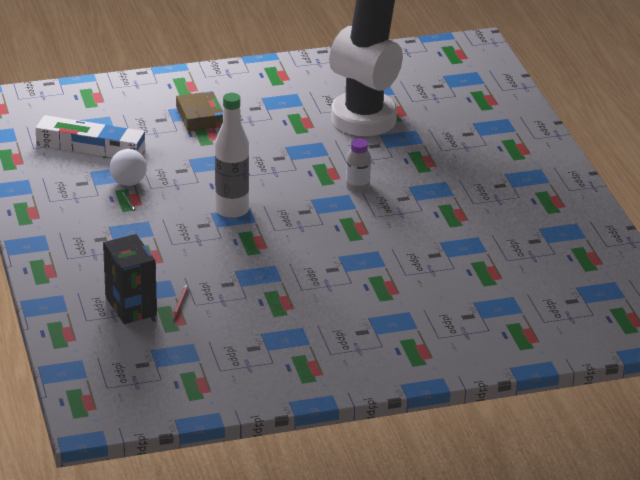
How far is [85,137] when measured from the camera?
4003 mm

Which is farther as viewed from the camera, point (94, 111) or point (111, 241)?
point (94, 111)

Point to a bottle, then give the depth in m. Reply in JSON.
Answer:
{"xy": [358, 166], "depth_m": 3.901}

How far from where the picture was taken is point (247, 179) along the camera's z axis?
3833 millimetres

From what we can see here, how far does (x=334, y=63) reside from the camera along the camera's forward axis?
4055mm

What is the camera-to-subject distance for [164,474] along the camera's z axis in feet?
14.74

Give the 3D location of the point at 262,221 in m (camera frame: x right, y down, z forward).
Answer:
(-0.102, -0.033, 3.849)

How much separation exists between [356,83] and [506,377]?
0.80 m

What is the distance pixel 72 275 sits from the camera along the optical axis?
370.1cm

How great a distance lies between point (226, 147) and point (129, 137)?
0.954 feet

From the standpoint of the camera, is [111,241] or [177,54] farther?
[177,54]

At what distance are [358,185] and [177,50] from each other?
7.009 feet

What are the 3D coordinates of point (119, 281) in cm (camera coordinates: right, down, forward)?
(-32.9, 6.8, 355.2)

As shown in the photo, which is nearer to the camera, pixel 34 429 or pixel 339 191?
pixel 339 191

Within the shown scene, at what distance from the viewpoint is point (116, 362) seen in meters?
3.50

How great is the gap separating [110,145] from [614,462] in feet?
4.32

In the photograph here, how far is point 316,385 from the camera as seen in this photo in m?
3.46

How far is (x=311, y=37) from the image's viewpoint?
604.2cm
